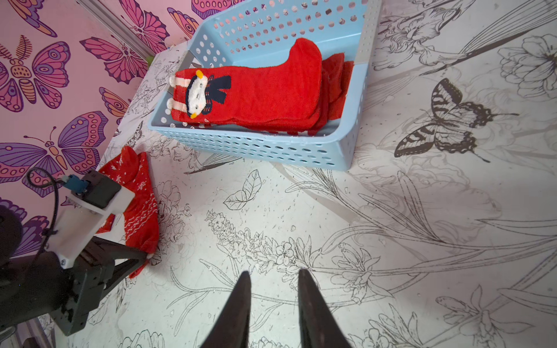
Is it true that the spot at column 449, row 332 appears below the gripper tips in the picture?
Yes
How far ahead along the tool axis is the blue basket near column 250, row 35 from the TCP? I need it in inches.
13.0 in
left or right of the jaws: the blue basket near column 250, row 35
Left
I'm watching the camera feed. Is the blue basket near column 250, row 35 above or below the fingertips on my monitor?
Above
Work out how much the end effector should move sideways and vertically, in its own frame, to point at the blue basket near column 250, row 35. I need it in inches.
Left 1.7 in and up 5.2 in
